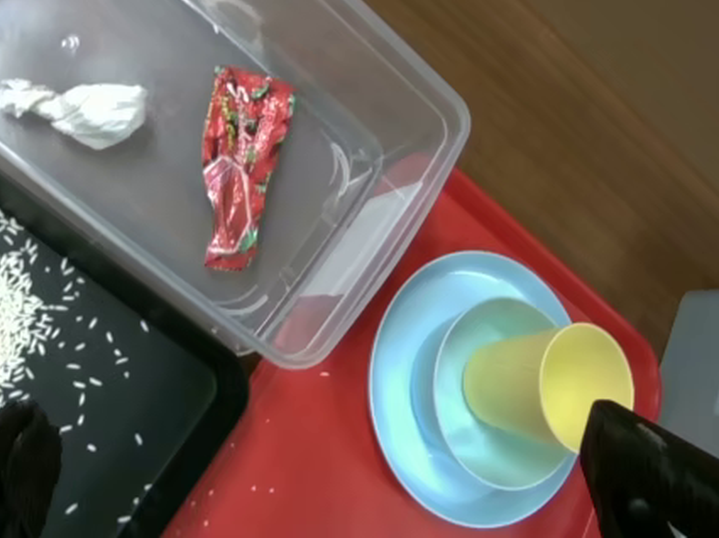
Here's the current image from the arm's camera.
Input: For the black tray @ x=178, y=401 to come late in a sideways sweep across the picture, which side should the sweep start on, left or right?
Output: right
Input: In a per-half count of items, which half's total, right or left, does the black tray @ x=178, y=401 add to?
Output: left
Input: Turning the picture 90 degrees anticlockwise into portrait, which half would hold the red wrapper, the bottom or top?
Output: bottom
